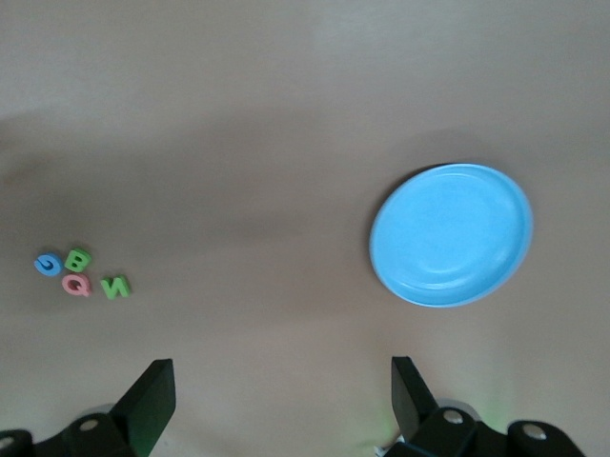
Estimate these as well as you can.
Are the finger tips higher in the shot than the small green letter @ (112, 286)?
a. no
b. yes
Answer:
a
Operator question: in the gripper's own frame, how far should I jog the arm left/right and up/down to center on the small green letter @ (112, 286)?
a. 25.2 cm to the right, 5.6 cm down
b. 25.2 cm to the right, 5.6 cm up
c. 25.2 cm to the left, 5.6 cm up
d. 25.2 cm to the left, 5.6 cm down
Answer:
d
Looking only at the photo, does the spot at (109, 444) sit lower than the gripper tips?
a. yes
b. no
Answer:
a
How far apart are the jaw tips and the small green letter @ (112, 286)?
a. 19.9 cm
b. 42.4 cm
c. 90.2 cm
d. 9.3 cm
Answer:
b
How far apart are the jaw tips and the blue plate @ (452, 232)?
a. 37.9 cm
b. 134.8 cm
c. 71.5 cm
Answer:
a
